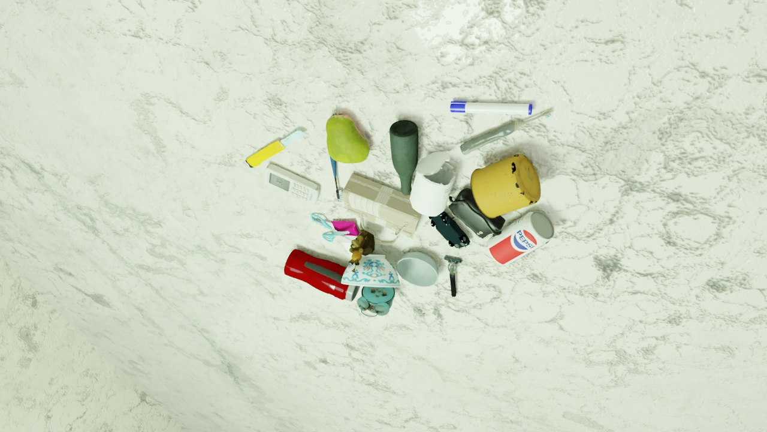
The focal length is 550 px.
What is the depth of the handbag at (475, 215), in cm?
113.3
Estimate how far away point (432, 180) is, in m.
1.058
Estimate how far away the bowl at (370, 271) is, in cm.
134.7
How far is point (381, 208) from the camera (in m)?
1.237
